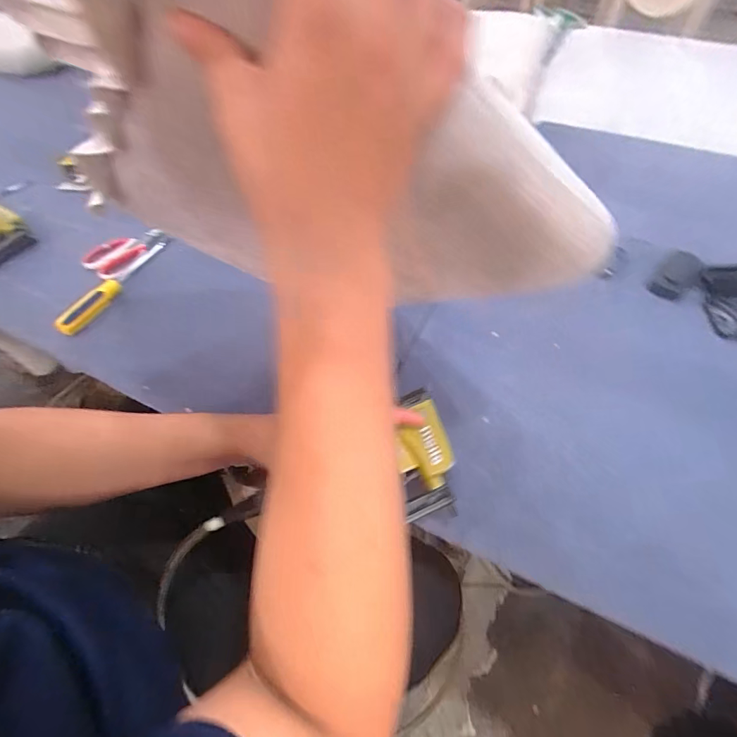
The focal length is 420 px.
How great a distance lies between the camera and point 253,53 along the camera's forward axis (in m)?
0.203

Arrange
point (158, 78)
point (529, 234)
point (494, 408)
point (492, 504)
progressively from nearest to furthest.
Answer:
point (158, 78), point (529, 234), point (492, 504), point (494, 408)

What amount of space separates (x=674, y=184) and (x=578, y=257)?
0.742 m

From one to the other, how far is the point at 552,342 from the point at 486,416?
16.5 cm

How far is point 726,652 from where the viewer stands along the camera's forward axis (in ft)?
1.373

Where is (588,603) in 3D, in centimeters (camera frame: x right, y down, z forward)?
(23.5, 25.0, 45.0)

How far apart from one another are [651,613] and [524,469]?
187mm

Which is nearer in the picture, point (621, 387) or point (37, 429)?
point (37, 429)

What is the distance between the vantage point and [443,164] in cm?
25.4

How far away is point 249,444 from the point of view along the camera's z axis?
0.419 m

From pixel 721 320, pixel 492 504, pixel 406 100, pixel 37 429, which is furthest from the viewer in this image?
pixel 721 320

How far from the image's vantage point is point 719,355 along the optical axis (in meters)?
0.624

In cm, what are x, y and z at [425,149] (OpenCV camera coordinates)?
(3.3, -12.6, 24.4)

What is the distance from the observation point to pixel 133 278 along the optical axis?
750 mm

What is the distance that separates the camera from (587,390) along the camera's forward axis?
0.598 meters

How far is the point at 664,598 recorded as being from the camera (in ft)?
1.470

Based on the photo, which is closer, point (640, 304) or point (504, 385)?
point (504, 385)

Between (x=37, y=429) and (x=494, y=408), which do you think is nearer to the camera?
(x=37, y=429)

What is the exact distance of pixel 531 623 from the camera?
1144mm

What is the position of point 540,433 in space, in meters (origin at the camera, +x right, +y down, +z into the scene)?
(0.231, 0.087, 0.566)

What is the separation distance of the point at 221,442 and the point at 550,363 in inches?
18.26

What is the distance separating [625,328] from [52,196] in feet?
3.709

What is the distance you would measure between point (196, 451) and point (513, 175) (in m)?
0.360
